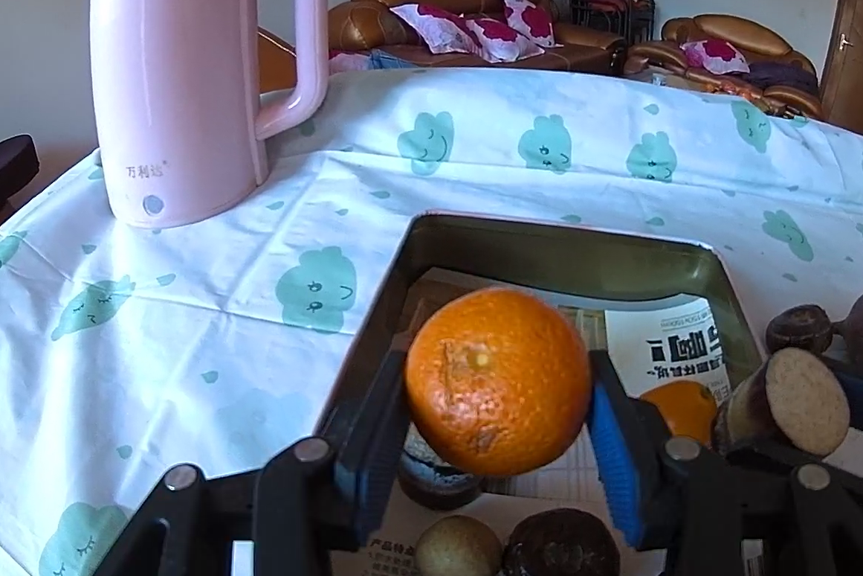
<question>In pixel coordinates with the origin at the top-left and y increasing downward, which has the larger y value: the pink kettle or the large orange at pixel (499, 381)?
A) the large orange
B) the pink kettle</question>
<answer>A</answer>
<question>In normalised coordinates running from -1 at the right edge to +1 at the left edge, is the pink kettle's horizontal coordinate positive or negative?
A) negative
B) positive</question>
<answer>B</answer>
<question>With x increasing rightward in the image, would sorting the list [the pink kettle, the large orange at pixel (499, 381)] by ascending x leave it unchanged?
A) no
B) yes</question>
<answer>B</answer>
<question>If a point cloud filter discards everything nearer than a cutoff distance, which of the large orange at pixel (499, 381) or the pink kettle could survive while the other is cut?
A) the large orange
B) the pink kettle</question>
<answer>B</answer>
